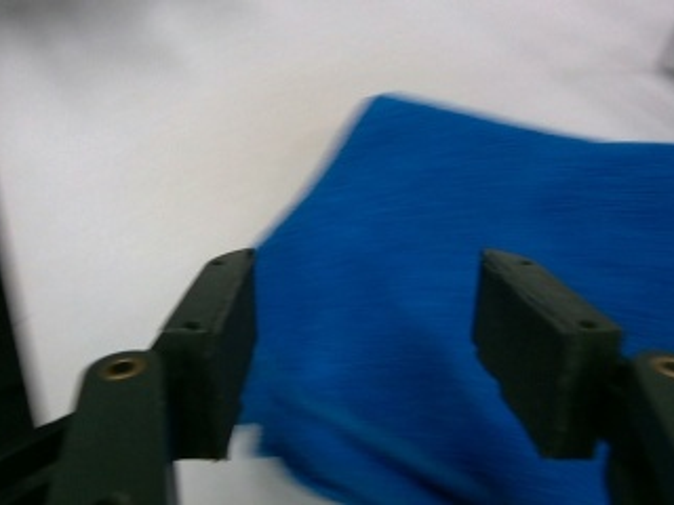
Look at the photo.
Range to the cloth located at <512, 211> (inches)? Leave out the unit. 6.8
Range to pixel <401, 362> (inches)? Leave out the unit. 5.7
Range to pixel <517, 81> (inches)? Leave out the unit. 8.9
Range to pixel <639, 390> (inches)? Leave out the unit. 2.5
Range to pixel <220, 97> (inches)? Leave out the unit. 9.4
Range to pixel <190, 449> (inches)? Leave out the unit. 2.8
